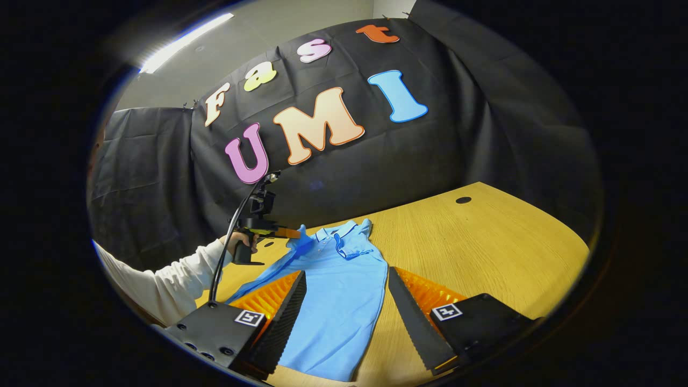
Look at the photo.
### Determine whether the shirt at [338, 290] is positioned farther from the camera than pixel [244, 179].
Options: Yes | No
No

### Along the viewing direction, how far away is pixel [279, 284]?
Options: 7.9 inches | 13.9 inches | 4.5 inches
4.5 inches

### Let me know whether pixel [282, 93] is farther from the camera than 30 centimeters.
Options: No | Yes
Yes

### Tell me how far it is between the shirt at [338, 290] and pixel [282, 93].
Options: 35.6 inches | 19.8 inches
35.6 inches

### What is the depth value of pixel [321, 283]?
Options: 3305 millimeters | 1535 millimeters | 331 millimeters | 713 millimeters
331 millimeters

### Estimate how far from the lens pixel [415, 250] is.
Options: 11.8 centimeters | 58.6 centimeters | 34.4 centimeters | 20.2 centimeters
34.4 centimeters

